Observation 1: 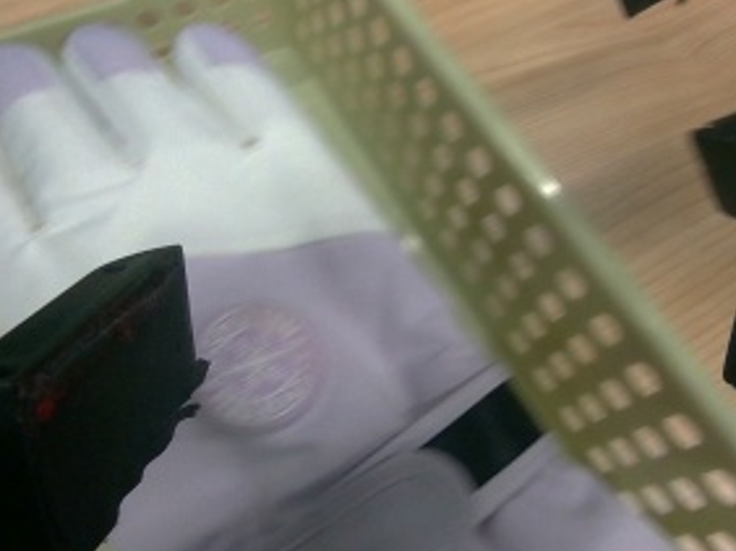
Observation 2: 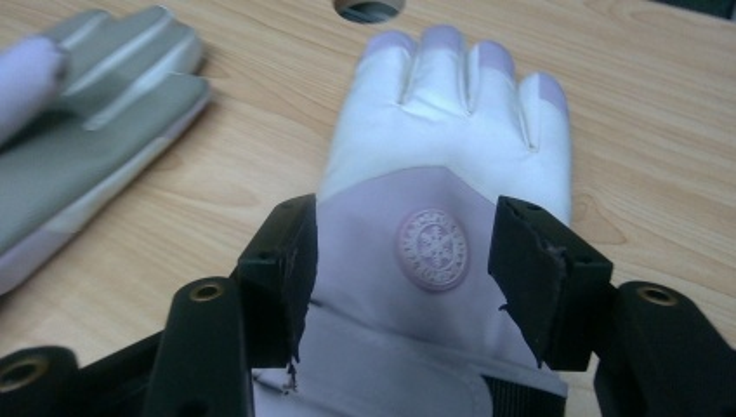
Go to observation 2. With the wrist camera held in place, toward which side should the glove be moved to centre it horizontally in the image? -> right
